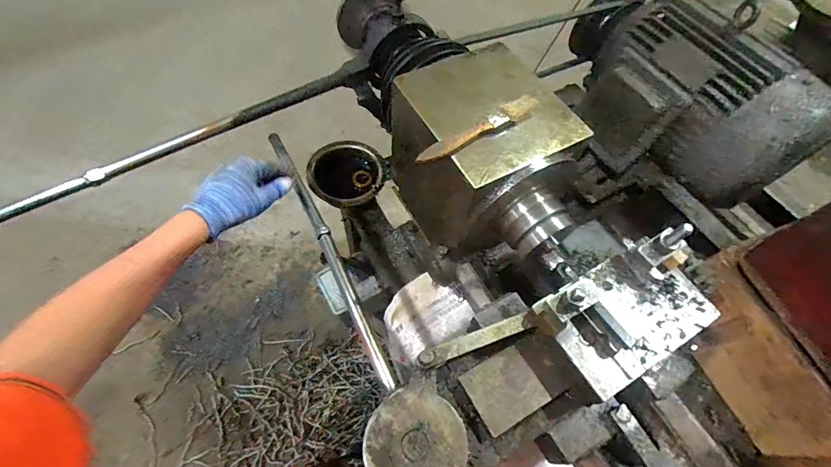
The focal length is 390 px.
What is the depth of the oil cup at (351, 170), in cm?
67.3
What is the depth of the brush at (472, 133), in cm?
39.6
